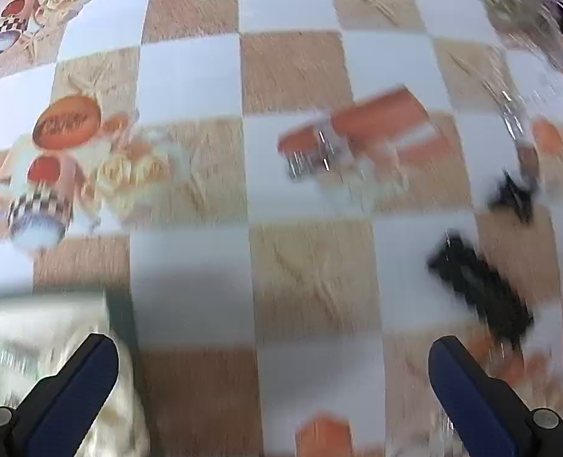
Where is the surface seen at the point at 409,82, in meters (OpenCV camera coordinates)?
(0.083, -0.094, 0.220)

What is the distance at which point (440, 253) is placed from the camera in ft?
0.644

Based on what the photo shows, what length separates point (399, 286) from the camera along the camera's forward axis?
19.6cm

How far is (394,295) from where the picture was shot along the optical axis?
0.195 meters

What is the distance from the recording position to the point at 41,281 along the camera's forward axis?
0.621 feet

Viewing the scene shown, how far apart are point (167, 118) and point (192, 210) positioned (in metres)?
0.059

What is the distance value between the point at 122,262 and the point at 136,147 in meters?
0.068

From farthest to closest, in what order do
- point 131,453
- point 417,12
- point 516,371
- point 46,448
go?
point 417,12
point 516,371
point 131,453
point 46,448

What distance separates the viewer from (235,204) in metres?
0.202

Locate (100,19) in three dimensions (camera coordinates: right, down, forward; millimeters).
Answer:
(-132, -154, 223)

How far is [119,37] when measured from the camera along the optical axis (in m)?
0.220

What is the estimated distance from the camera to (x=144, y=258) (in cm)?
19.5

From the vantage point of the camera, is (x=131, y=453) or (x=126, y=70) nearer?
(x=131, y=453)

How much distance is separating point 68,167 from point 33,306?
8.6 cm

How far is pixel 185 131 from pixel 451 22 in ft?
0.688

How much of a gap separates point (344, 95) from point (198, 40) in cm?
10.1

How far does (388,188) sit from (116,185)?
0.155 m

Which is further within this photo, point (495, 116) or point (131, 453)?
point (495, 116)

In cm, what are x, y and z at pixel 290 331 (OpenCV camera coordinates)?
(0.5, 5.3, 19.0)

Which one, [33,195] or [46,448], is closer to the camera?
[46,448]

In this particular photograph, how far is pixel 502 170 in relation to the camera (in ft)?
0.693

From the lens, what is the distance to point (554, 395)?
0.604 ft

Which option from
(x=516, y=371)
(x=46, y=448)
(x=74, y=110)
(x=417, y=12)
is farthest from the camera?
(x=417, y=12)
